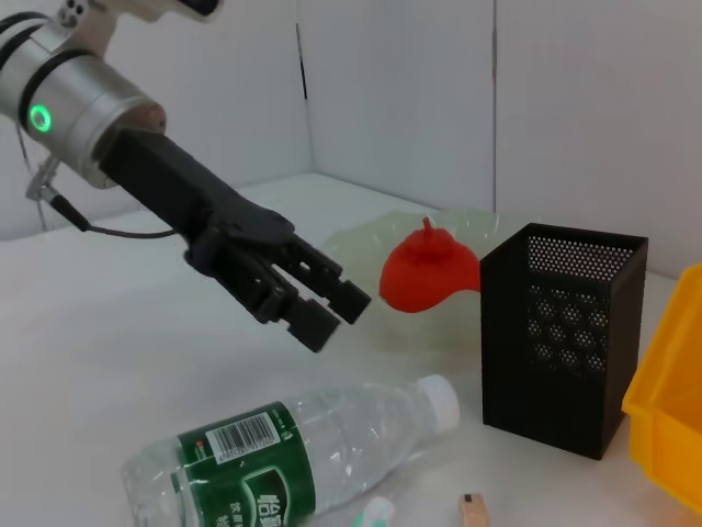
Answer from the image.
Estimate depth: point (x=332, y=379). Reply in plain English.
Maybe 47.4 cm.
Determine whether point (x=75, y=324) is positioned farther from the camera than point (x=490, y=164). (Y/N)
N
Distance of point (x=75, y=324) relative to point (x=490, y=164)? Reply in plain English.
I'd say 45.3 cm.
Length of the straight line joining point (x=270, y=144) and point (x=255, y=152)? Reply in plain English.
It's about 2.7 cm.
